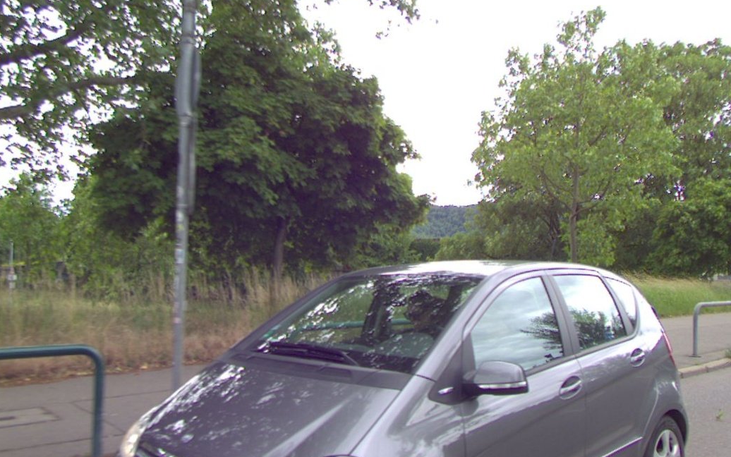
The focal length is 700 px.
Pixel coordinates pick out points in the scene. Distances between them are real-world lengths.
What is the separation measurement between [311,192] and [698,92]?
93.4ft

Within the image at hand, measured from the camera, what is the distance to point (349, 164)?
1252cm

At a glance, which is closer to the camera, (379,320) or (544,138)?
(379,320)

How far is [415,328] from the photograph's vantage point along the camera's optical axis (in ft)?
16.1

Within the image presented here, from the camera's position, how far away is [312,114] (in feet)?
33.4

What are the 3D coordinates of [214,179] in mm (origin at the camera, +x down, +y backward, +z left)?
(-678, -9941, 2180)

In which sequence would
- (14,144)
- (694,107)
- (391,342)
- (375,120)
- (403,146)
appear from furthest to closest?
(694,107)
(14,144)
(403,146)
(375,120)
(391,342)

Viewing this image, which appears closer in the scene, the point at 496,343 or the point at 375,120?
the point at 496,343

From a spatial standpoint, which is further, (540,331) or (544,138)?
(544,138)

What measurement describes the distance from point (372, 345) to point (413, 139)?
7.56 meters

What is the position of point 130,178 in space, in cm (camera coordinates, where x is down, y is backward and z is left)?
(-68, -955, 329)

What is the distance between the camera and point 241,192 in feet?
35.6

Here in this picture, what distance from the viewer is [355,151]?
38.9 feet

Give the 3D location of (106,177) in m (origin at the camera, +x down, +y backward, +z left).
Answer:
(-0.70, -9.61, 3.65)

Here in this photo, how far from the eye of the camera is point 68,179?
1447 cm

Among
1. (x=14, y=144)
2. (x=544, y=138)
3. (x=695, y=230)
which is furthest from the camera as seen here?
(x=695, y=230)

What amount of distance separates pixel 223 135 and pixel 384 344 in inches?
208

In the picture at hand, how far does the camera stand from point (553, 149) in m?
20.7

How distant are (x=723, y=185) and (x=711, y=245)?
2.26 metres

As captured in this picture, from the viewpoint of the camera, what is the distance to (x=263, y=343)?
4193 mm

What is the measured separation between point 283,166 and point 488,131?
44.8 ft

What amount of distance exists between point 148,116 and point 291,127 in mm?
2114

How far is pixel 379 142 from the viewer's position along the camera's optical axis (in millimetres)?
11267
